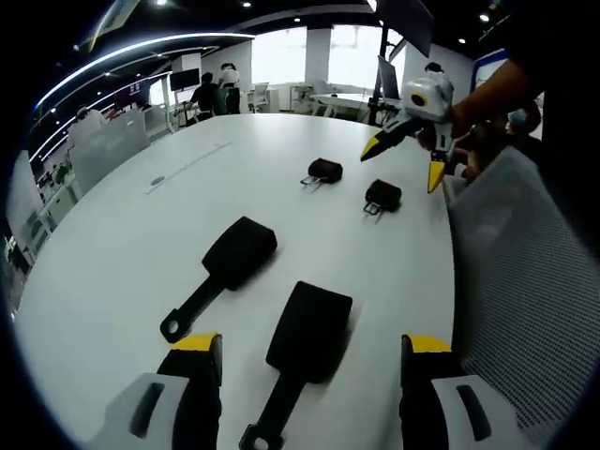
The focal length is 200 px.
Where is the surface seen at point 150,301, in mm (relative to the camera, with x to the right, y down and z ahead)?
(-180, 73, 166)

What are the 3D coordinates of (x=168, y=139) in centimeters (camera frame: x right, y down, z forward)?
(-60.0, -42.5, 62.0)

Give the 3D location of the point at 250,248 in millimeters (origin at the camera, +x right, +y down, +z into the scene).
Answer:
(-57, 11, 191)

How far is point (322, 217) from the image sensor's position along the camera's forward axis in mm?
266

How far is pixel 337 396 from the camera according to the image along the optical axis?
123 millimetres

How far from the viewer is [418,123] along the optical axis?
10.00 inches

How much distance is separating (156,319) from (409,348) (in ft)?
0.749

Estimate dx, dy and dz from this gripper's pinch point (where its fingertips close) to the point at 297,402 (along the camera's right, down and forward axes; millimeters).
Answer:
(-12, 73, 3)

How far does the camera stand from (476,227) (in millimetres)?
212

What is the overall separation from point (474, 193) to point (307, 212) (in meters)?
0.278

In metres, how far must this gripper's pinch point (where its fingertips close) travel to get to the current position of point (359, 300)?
0.084

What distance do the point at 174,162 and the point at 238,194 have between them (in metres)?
0.301

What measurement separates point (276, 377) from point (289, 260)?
12.3cm

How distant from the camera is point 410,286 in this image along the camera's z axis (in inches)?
7.68

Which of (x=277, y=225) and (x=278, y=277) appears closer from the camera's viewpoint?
(x=278, y=277)

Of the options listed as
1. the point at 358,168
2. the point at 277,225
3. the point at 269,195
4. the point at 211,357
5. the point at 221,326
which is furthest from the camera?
the point at 358,168

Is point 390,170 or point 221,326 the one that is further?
point 390,170

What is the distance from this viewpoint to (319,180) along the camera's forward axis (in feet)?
1.071

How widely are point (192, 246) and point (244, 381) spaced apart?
17.4cm

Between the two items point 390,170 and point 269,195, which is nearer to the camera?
point 269,195

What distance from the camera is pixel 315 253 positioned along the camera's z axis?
8.83 inches

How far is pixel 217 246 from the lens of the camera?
0.193 m

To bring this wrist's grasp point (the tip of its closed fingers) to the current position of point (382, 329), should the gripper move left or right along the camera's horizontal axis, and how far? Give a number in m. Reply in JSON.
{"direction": "right", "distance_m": 0.066}

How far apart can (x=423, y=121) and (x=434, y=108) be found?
57mm

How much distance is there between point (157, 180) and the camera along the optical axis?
0.355m

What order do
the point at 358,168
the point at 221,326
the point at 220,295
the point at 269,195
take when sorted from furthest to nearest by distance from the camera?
the point at 358,168 → the point at 269,195 → the point at 220,295 → the point at 221,326

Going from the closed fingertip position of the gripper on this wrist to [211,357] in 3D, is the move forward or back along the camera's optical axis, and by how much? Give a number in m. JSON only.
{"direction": "back", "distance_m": 0.042}
